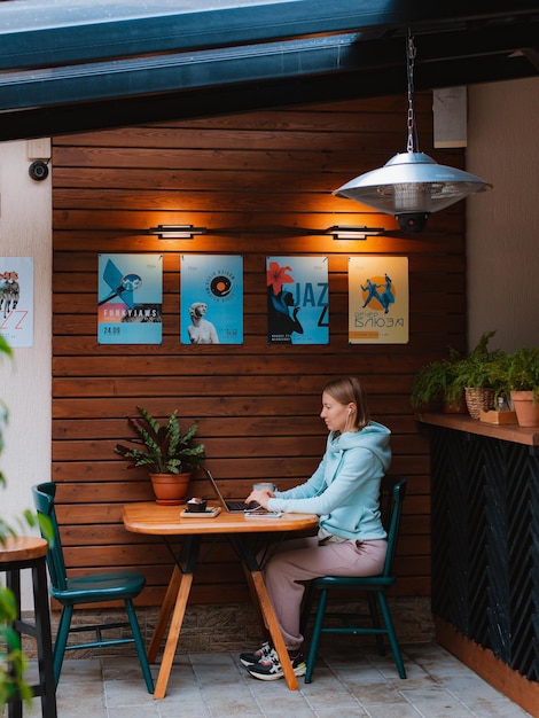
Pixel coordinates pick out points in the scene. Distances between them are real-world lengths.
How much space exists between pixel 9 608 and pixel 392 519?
3.96 meters

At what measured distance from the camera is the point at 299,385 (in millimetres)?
5742

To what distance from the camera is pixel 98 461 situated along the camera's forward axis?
219 inches

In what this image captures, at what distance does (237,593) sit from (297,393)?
1183 mm

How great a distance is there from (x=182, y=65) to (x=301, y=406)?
6.97 feet

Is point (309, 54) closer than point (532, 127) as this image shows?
Yes

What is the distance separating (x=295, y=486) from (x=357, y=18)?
2.80 m

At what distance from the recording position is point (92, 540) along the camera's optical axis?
219 inches

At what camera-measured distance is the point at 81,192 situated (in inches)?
220

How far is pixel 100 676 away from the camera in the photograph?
17.0 feet

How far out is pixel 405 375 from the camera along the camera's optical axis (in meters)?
5.82

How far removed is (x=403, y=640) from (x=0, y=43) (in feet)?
12.9

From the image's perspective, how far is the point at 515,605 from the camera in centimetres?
464

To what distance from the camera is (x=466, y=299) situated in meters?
5.92

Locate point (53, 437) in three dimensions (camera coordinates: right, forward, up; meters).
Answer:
(-1.20, 5.53, -0.43)

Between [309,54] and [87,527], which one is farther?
[87,527]

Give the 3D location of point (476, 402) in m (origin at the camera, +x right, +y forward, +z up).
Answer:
(1.06, 5.12, -0.22)

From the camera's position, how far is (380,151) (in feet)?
19.1

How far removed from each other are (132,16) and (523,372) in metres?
2.34

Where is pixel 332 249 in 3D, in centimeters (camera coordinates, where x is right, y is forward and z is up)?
(36, 579, 63)
